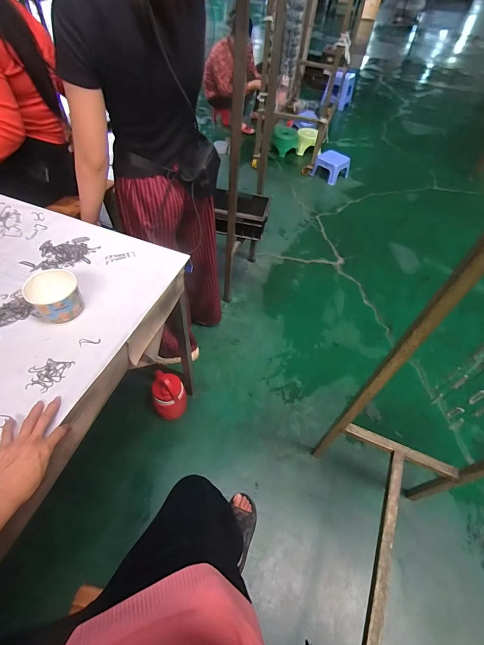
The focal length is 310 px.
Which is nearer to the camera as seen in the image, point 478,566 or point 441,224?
point 478,566

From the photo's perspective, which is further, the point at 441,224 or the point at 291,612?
the point at 441,224

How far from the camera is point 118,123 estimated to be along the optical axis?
29.04 inches

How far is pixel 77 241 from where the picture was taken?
0.78 m

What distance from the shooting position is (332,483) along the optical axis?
118.7cm

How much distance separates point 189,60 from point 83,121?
266mm

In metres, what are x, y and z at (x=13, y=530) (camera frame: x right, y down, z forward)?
(-0.352, 0.320, 0.484)

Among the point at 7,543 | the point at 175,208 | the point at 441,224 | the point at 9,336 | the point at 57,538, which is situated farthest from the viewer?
the point at 441,224

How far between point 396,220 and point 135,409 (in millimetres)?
2123

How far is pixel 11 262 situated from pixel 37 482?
52.7cm

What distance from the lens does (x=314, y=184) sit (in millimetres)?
2496

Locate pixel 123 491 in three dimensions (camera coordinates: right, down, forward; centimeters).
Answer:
(-42.2, 60.0, 111.9)

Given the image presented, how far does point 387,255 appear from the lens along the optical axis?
202.5 centimetres

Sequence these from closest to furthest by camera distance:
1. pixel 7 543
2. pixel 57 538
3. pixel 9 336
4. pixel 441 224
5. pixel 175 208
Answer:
pixel 7 543 → pixel 9 336 → pixel 175 208 → pixel 57 538 → pixel 441 224

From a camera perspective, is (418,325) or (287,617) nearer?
(418,325)

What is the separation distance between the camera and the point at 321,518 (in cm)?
111.1

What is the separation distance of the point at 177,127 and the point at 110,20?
0.725 feet

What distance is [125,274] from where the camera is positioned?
0.72m

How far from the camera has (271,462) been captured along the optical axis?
1.21 meters

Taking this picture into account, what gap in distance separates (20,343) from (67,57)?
529 mm

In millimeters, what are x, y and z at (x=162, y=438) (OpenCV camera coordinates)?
(-312, 456, 1232)

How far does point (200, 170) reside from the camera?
840mm

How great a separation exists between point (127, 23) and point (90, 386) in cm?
66.0
